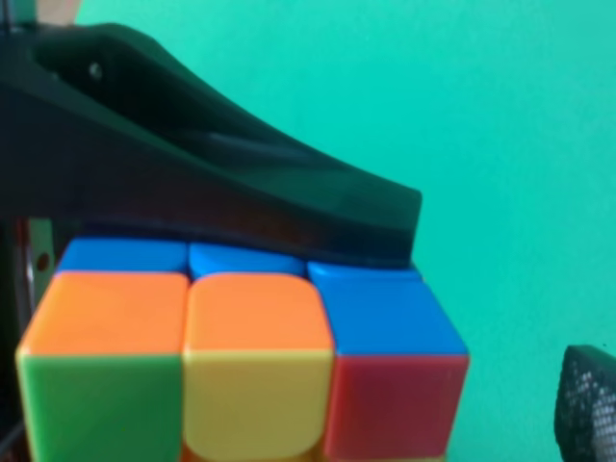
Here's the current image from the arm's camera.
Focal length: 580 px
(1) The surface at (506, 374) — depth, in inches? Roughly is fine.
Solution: That's 14 inches.
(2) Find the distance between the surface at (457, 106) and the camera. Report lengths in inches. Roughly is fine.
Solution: It's roughly 15 inches from the lens.
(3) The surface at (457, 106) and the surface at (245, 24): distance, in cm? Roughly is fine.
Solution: Roughly 21 centimeters.
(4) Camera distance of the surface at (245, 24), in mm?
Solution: Around 496 millimeters.
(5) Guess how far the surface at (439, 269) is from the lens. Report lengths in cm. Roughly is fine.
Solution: Looks like 38 centimeters.
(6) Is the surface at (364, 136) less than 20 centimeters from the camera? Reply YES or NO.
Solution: NO
